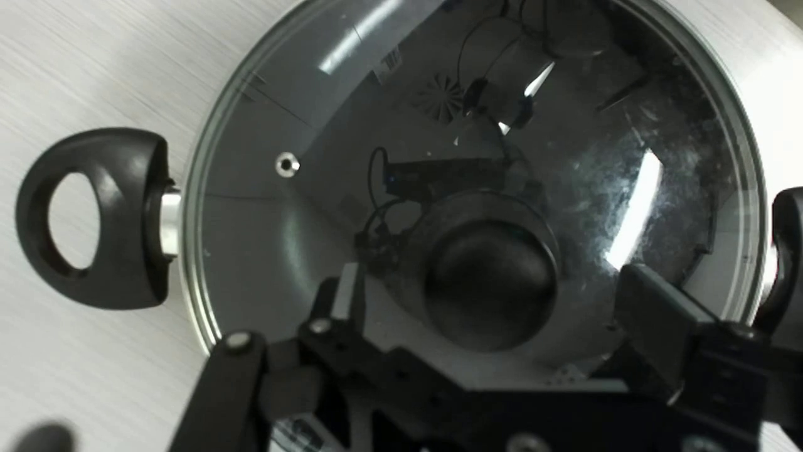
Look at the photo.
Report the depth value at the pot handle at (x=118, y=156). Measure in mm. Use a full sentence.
In this image, the depth of the pot handle at (x=118, y=156) is roughly 216 mm.
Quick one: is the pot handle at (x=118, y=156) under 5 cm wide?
Nope.
